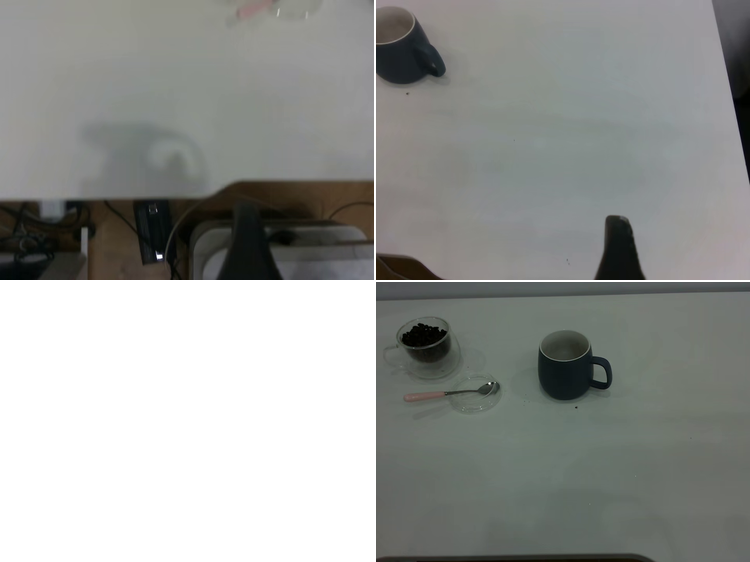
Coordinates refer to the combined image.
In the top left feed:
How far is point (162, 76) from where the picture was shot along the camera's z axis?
497mm

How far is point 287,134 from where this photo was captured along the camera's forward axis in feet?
1.710

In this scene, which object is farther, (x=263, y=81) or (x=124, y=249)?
(x=124, y=249)

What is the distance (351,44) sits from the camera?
1.723ft

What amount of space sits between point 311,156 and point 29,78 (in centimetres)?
40.8

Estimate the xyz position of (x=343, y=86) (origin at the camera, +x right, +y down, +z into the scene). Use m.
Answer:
(0.222, -0.084, 0.527)

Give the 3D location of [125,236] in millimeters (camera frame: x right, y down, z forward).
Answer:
(-246, 347, 1348)

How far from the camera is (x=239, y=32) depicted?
1.663ft

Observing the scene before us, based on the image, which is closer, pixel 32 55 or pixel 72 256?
pixel 32 55

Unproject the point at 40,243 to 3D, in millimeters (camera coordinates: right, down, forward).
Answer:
(-532, 352, 1275)

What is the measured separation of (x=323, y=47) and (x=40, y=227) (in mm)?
1131

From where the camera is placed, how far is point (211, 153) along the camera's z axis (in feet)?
1.673

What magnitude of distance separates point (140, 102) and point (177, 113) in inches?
2.05

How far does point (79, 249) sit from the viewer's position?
4.261ft

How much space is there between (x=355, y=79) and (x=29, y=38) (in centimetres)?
45.7

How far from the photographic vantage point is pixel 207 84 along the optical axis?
50.5 cm

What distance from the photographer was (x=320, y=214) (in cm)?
142.6

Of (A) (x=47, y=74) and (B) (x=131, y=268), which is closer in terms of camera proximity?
(A) (x=47, y=74)

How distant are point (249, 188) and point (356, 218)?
1.514ft

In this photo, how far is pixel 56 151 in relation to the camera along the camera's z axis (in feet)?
1.590

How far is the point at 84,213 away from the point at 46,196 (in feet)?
2.859
